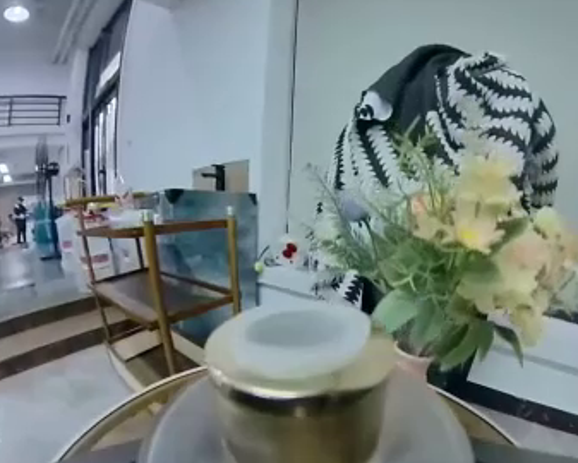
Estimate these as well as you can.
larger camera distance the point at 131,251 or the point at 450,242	the point at 131,251
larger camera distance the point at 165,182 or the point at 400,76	the point at 165,182
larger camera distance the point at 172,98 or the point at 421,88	the point at 172,98
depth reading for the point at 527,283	136 millimeters
